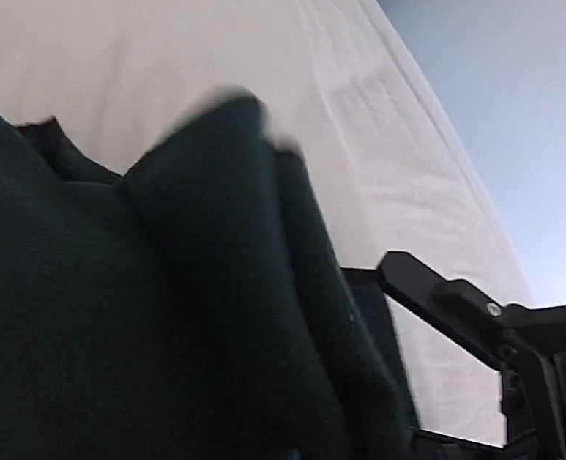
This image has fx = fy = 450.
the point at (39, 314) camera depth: 6 in
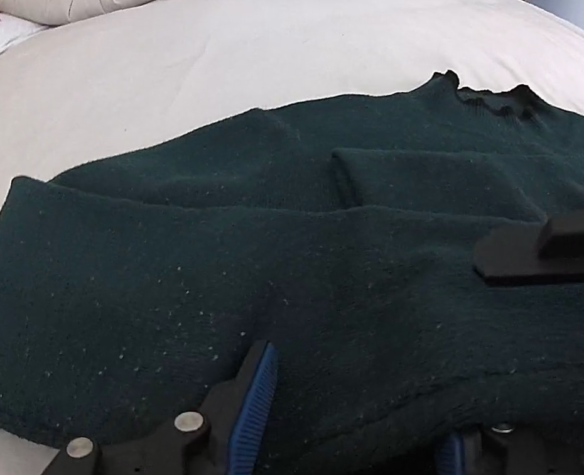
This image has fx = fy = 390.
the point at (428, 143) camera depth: 9 in
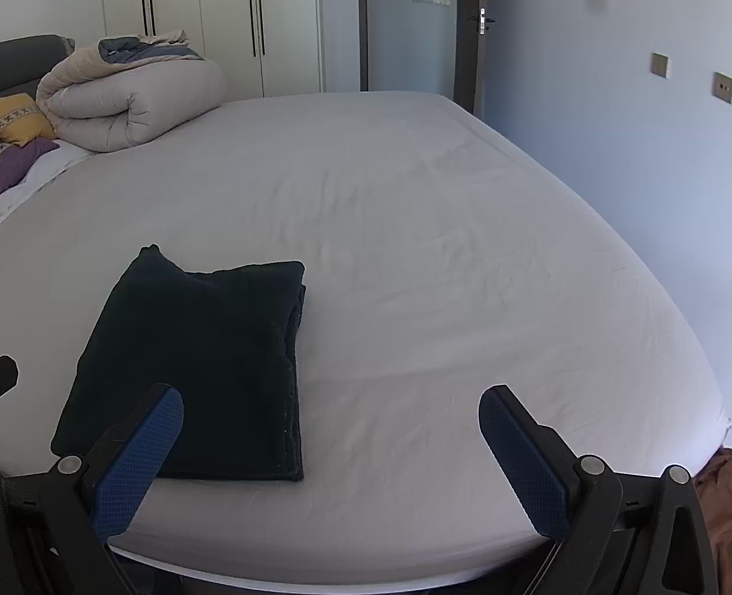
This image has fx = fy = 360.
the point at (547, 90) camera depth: 61 in
